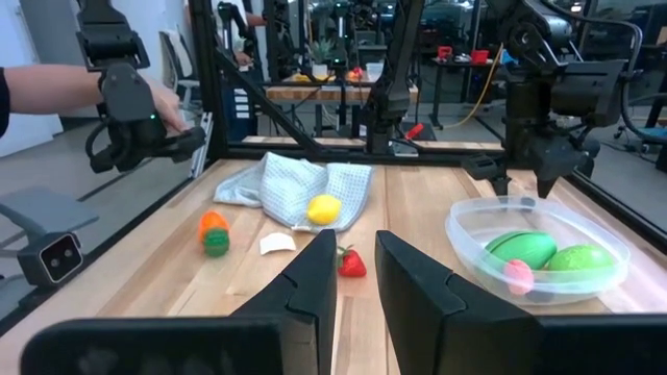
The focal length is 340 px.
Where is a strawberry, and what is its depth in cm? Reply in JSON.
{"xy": [350, 264], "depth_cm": 39.1}
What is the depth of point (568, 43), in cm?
40.8
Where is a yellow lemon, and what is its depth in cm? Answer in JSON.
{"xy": [323, 213], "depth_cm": 48.6}
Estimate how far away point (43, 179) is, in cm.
280.4
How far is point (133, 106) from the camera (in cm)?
38.0
